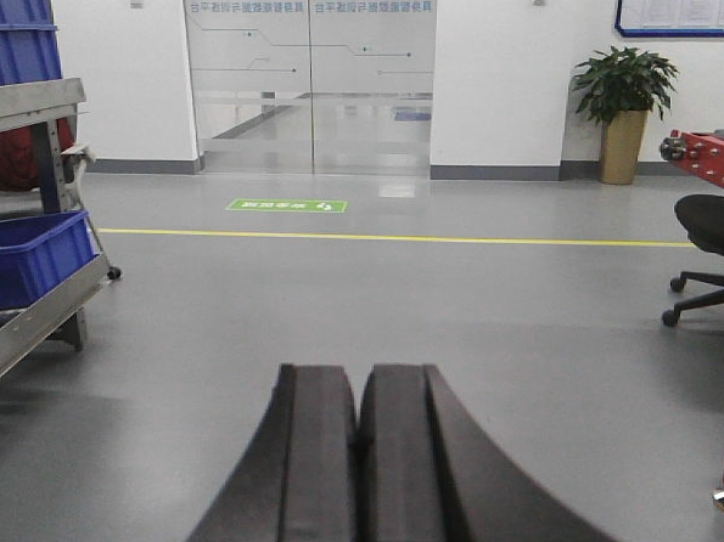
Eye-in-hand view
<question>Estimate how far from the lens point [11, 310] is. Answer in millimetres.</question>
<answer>1510</answer>
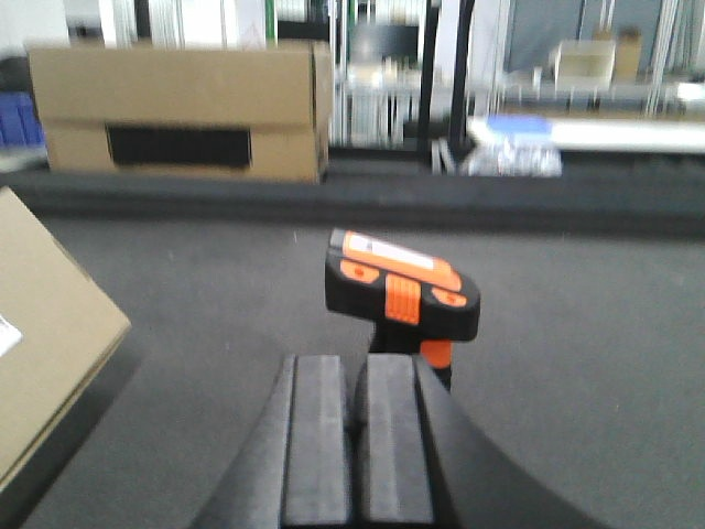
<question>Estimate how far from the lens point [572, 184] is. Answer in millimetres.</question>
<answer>936</answer>
